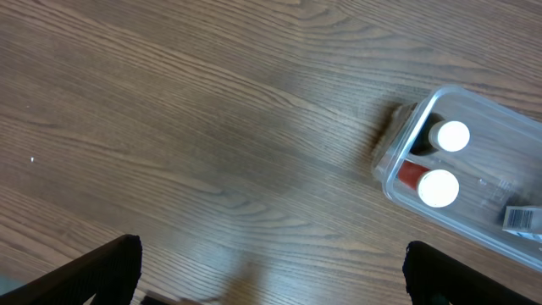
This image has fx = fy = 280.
L/R of the container at (x=495, y=166) w.r.t. gripper ... Right.
gripper advance to level with the container at (x=495, y=166) ... 25.8 cm.
